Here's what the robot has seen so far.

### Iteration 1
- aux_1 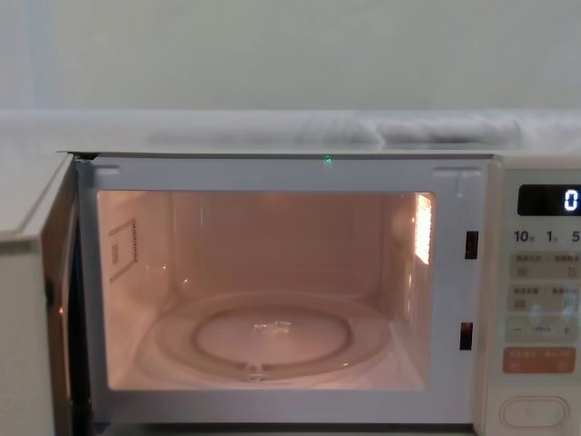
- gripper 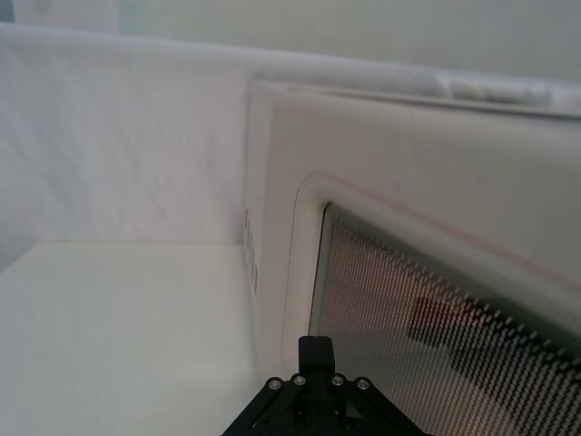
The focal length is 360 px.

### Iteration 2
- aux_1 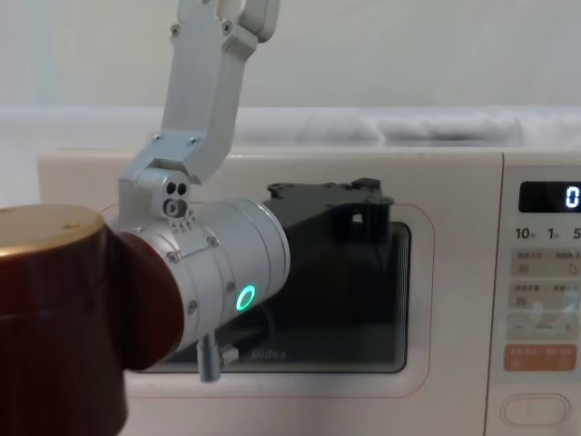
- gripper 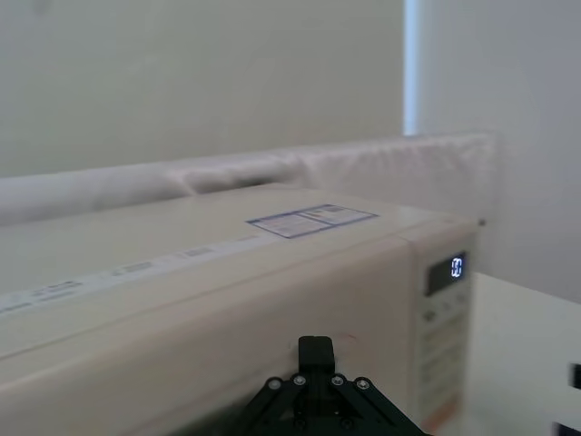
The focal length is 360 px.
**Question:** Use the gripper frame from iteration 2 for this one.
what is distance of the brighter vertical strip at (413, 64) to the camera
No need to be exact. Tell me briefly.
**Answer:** Looks like 88 cm.

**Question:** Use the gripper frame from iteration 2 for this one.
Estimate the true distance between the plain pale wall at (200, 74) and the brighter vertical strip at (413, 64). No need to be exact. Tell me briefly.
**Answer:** Best guess: 57 cm.

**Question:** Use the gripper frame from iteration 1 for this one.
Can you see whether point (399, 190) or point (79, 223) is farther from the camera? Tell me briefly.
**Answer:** Probably point (79, 223).

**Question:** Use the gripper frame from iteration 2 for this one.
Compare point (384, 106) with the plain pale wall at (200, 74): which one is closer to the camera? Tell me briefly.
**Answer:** The plain pale wall at (200, 74).

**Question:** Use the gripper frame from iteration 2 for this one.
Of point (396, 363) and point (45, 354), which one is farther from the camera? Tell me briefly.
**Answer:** Point (396, 363) sits farther back.

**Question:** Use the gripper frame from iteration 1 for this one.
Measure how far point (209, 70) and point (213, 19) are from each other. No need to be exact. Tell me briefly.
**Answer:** My estimate is 12 cm.

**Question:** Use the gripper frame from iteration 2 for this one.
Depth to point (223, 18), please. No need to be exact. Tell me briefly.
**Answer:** I'd say 57 cm.

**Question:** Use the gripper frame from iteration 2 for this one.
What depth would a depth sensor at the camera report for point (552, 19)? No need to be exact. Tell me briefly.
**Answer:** Around 68 cm.

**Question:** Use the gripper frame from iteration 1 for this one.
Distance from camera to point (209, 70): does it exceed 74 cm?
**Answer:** no

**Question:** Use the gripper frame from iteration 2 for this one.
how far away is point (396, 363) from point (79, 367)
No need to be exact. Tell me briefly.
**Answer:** 19 cm or so.

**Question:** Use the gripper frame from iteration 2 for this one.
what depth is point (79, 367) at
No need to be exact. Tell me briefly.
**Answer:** Point (79, 367) sits about 13 cm away.

